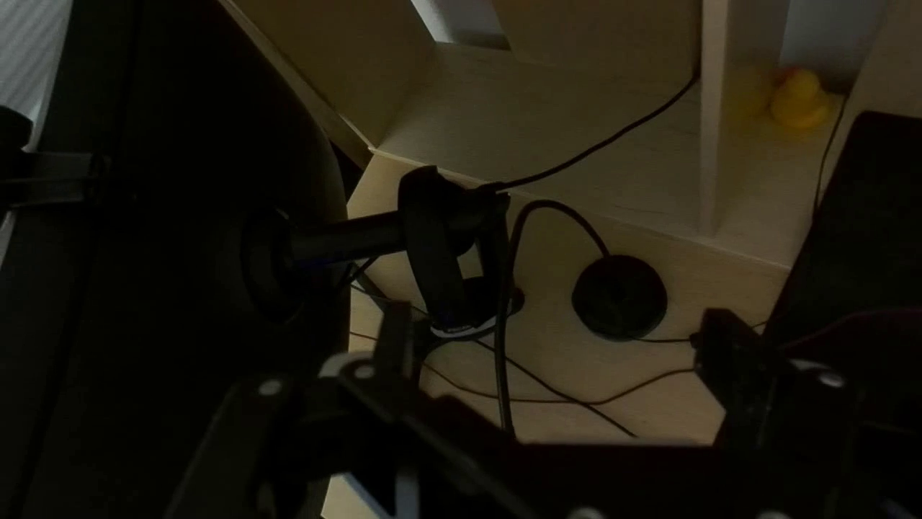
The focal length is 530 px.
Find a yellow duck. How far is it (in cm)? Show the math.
Pixel: (800, 101)
Edges: (780, 86), (825, 117)
Apparent size = √((825 − 780)² + (117 − 86)²) = 55 px
True size ≈ 7.1 cm
Distance from the camera = focal length × true size / apparent size = 530 × 7.1 / 55 = 68.4 cm
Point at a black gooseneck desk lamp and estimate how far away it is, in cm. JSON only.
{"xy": [620, 298], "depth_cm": 71.6}
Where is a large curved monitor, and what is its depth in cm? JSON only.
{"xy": [179, 181], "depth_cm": 46.6}
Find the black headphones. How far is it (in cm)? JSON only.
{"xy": [436, 267], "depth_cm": 53.0}
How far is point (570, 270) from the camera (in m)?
0.777
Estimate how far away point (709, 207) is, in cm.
62.2
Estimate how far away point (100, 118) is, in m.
0.427
